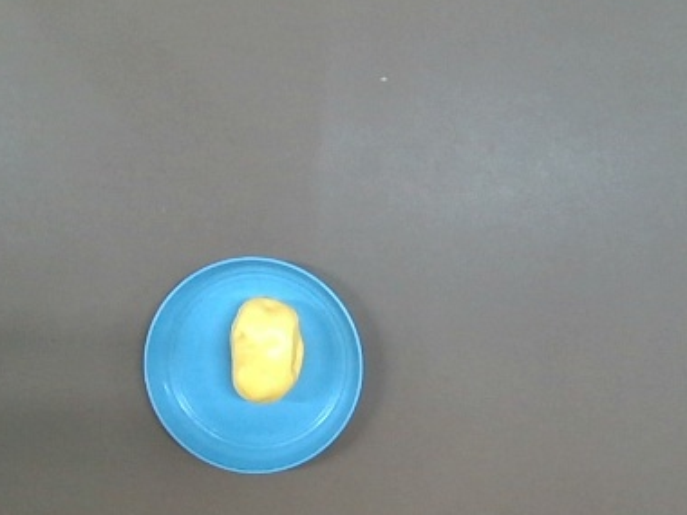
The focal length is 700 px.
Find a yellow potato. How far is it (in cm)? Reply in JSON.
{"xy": [268, 347], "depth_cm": 60.3}
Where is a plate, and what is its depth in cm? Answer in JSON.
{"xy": [232, 432], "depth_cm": 65.1}
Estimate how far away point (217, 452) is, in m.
0.65
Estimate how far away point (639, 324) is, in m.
0.64
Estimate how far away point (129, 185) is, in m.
0.64
